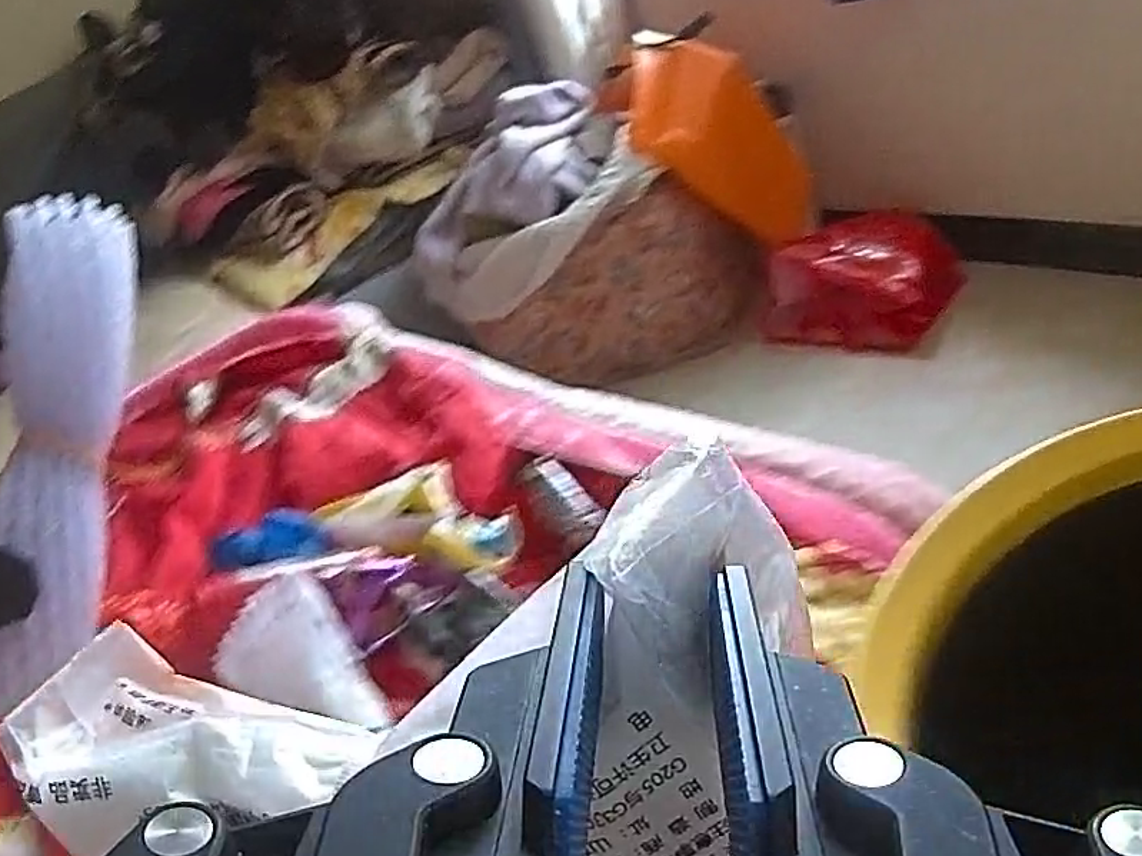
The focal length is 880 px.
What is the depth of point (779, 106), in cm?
169.2
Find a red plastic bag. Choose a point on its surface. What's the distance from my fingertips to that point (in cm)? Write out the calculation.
Where the fingertips would meet: pixel (663, 619), depth ~ 12.9 cm
Red plastic bag: pixel (872, 280), depth ~ 143.7 cm
Forward = object depth - fingertip depth = 143.7 - 12.9 = 130.8 cm
Right of the fingertips ~ 36.2 cm
Down from the fingertips ~ -19.8 cm
Straight-line distance = sqrt(forward**2 + right**2 + down**2) = sqrt(130.8**2 + 36.2**2 + (-19.8)**2) = 137.2 cm
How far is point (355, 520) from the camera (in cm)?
41.2
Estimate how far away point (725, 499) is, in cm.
13.1
